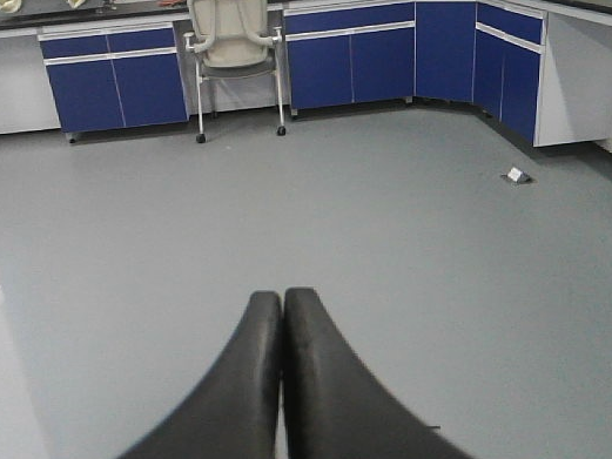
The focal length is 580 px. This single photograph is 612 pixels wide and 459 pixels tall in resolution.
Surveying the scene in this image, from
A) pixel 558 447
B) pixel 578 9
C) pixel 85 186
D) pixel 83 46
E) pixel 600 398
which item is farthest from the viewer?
pixel 83 46

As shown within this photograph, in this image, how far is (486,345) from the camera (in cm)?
164.4

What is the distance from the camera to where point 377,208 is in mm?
2439

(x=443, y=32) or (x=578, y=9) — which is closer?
(x=578, y=9)

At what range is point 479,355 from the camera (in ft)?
5.289

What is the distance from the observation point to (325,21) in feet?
10.963

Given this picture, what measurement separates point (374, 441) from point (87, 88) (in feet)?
12.053

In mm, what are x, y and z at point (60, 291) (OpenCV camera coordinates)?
(-859, 217, 2033)

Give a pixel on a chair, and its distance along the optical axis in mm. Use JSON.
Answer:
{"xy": [231, 34], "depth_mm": 3149}

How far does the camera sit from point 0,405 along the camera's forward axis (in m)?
1.021

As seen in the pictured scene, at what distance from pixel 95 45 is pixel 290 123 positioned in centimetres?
124.1

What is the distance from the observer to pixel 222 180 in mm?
2835

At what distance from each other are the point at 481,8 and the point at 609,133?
934 millimetres

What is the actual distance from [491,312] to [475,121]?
1.840 meters

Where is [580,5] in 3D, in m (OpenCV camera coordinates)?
(1.024, -0.839, 2.168)

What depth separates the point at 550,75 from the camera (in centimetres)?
255.6

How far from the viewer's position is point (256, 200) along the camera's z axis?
2.603m

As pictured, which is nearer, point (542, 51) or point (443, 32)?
point (542, 51)
